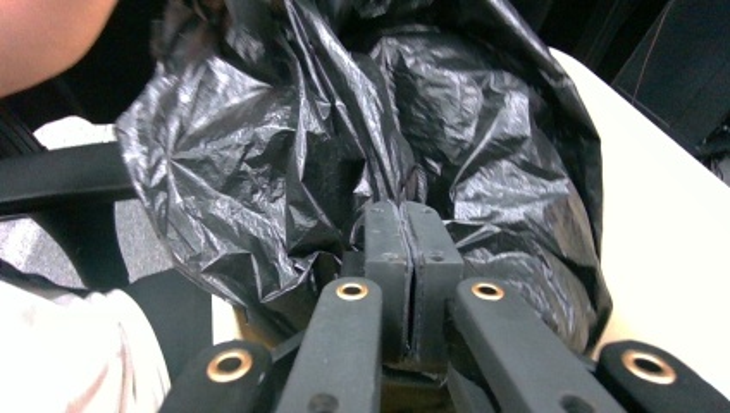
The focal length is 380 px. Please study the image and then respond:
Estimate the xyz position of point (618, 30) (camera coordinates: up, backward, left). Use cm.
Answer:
(68.5, -144.5, -99.2)

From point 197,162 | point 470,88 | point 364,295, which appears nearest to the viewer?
point 364,295

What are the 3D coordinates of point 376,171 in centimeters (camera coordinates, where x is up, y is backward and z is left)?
(1.1, -12.4, -0.4)

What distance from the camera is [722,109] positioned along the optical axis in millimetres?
1386

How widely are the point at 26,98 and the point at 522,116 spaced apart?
1593 millimetres

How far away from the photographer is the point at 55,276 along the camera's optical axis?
3.502 ft

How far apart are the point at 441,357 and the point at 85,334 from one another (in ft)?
1.288

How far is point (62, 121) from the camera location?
1.355 m

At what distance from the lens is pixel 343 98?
0.424ft

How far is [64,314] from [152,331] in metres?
0.107

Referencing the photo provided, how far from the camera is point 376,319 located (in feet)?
0.207

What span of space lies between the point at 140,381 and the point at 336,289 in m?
0.401

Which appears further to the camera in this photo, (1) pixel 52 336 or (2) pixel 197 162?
(1) pixel 52 336

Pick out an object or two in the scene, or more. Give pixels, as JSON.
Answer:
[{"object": "bag", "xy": [284, 147]}]

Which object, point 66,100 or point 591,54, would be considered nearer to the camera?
point 66,100

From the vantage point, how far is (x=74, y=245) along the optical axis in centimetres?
50.6

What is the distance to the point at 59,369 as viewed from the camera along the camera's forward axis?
1.001 ft

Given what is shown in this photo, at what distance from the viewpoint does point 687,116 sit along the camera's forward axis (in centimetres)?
147.2
